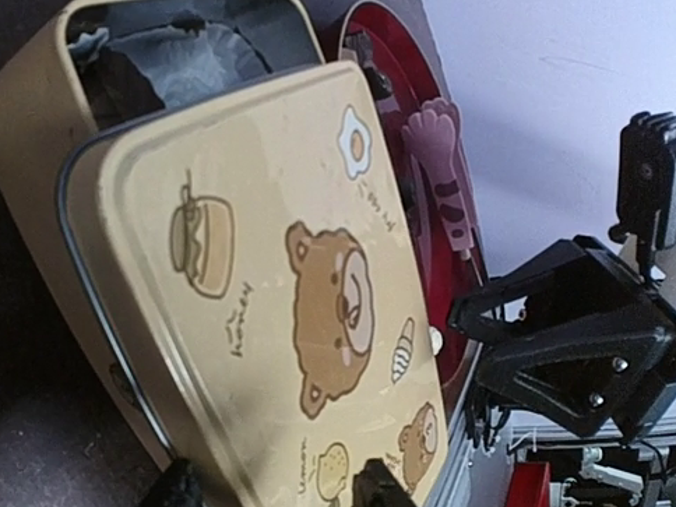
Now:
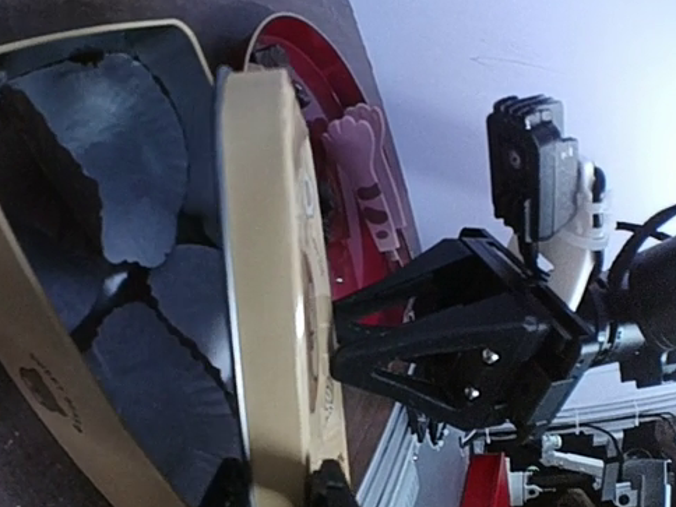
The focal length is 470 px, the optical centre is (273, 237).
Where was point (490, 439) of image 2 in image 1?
[537, 447]
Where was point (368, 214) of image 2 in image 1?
[443, 211]
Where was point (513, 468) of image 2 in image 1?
[552, 479]
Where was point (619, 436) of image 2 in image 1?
[665, 452]
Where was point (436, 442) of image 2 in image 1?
[488, 448]
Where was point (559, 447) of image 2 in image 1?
[599, 460]
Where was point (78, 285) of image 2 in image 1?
hidden
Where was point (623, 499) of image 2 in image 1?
out of view
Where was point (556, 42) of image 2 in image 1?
[625, 45]
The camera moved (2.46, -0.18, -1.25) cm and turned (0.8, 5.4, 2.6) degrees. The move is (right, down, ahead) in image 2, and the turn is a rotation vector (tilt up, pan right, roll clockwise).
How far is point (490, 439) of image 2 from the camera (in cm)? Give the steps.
Same point in image 1: (537, 447)
Lens distortion: too large to triangulate
Depth ≈ 77.0 cm
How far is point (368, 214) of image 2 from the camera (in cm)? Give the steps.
Same point in image 1: (443, 211)
Lens distortion: too large to triangulate
Depth ≈ 40.6 cm
